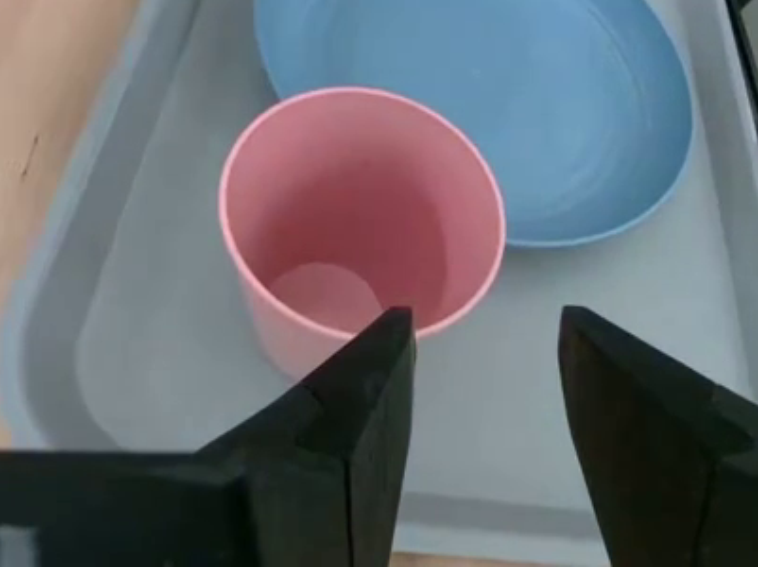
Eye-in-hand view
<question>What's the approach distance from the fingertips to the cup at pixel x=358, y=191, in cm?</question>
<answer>12.9 centimeters</answer>
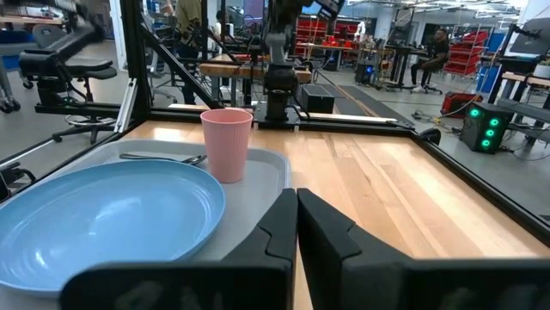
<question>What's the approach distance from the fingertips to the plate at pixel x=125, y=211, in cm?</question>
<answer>21.5 centimeters</answer>
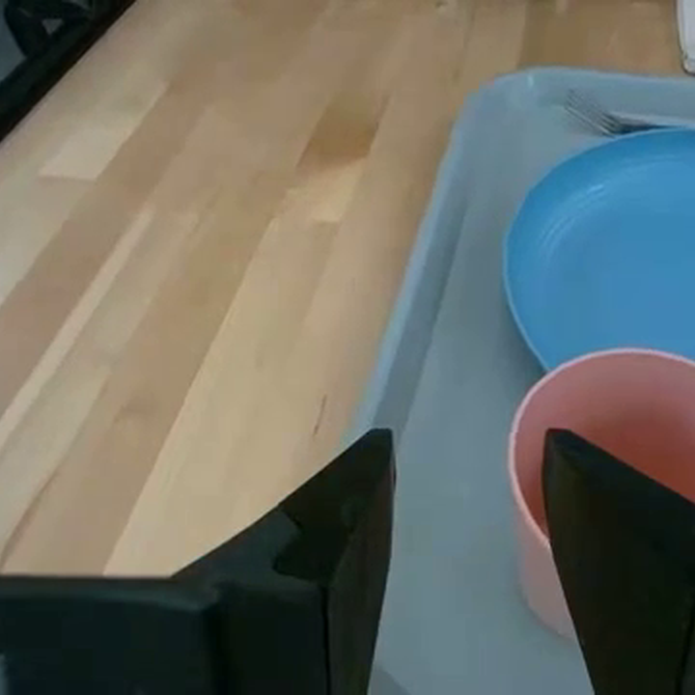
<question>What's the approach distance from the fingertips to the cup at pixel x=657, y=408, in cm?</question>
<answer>10.3 centimeters</answer>
